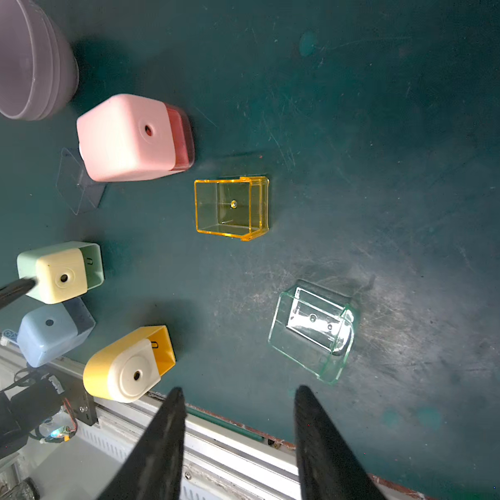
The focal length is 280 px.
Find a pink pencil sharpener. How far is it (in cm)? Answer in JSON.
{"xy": [135, 134], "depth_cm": 21.6}
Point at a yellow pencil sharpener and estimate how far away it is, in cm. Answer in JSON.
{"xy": [230, 200], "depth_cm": 26.6}
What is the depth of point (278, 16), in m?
0.22
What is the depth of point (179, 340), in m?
0.34
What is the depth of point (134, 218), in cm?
33.8
